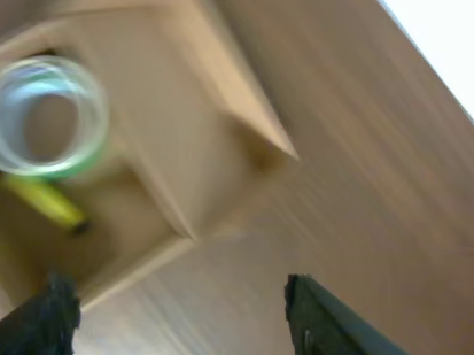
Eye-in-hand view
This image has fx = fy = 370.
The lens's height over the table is 14.9 inches.
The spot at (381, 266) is 0.0 inches above the table.
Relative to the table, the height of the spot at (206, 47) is 1.0 inches.
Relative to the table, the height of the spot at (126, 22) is 1.6 inches.
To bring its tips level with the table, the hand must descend 11.1 inches.
